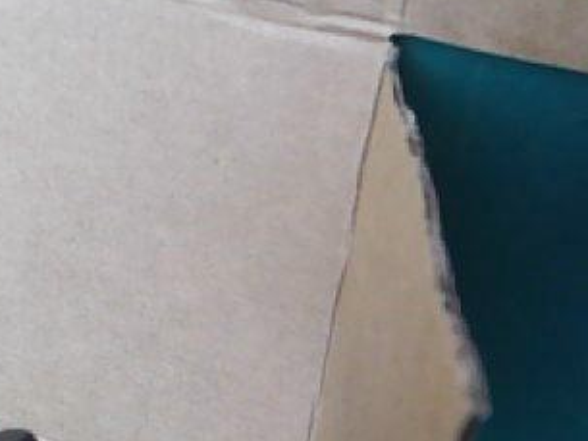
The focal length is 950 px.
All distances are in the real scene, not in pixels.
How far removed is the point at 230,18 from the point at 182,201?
36mm

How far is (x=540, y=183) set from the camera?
150 mm

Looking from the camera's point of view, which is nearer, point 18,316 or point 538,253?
point 538,253

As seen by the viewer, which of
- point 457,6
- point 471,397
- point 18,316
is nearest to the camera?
point 471,397

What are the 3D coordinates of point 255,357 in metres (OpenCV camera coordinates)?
(-0.008, 0.027, 0.185)

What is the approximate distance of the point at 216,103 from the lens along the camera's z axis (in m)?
0.16

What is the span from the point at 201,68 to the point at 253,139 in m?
0.01

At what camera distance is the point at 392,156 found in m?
0.14

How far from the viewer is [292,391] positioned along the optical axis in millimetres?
188

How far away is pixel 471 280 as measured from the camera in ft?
0.54

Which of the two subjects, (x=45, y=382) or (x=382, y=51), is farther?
(x=45, y=382)

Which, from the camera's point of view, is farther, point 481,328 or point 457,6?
point 481,328

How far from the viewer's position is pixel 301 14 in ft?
0.47

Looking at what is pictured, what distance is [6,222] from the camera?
182mm

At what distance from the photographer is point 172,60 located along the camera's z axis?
0.15 meters

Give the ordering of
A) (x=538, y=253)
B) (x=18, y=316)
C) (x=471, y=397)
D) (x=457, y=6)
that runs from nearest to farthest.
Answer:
(x=471, y=397) → (x=457, y=6) → (x=538, y=253) → (x=18, y=316)

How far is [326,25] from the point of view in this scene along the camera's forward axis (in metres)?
0.14

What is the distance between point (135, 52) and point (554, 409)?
0.10 meters

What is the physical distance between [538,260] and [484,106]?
0.03 meters

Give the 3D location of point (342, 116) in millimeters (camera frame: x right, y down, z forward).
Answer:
(8, -16, 151)

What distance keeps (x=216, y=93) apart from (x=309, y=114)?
0.02m

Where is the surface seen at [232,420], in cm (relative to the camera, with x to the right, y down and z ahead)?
(-1.3, 4.2, 19.6)
